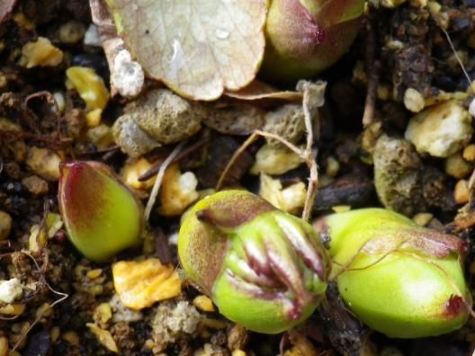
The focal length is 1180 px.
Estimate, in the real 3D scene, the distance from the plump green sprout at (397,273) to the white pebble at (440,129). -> 2.0 cm.
